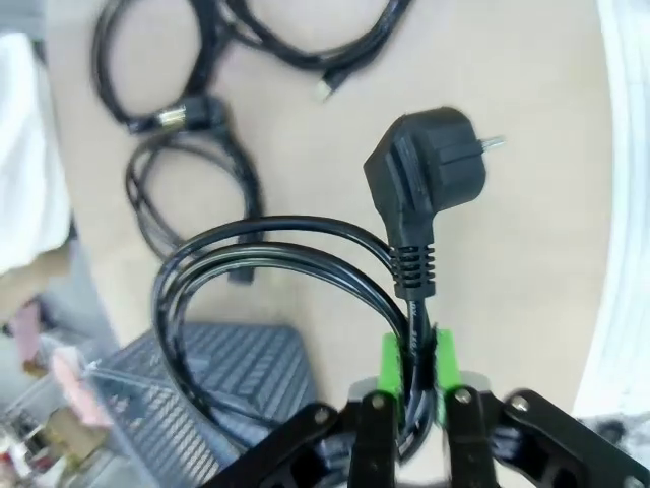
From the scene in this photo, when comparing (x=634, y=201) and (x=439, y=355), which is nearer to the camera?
(x=439, y=355)

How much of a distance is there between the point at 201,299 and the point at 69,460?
9.939 feet

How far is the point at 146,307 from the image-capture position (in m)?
0.43

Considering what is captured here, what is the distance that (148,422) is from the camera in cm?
39.3

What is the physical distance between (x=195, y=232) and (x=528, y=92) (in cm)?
33.1

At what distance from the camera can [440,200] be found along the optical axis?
114mm

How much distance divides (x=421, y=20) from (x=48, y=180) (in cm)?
45.9

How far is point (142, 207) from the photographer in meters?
0.36

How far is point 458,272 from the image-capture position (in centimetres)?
30.4

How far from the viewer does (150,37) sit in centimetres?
29.2

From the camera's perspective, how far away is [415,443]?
5.60 inches

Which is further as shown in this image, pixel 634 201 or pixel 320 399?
pixel 320 399

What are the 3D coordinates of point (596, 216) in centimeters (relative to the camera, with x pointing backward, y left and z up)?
(-25.1, -22.9, 2.9)

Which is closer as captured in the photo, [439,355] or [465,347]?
[439,355]

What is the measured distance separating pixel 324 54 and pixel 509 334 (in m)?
0.30

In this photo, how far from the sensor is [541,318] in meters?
0.30

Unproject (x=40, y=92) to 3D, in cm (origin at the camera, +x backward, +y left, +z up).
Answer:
(-33.4, 36.4, 20.1)
